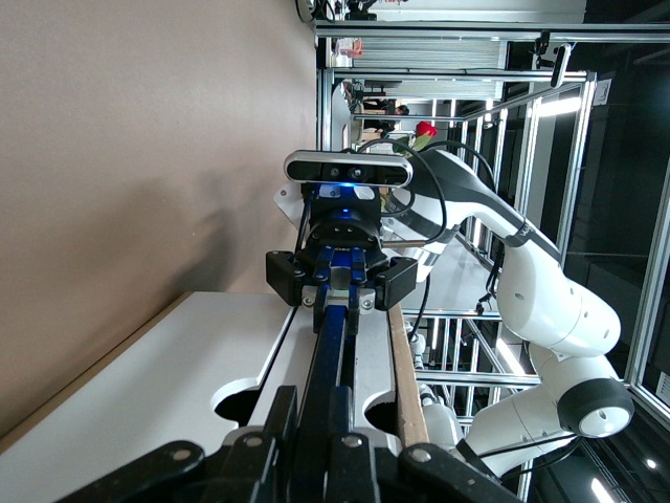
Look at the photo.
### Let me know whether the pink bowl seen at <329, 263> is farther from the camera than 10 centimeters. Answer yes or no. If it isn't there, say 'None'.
None

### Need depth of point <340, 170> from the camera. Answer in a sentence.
Relative to the camera, point <340, 170> sits at a depth of 35.3 centimeters.

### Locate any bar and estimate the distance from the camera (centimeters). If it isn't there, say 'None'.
<333, 336>, 21.8 centimeters

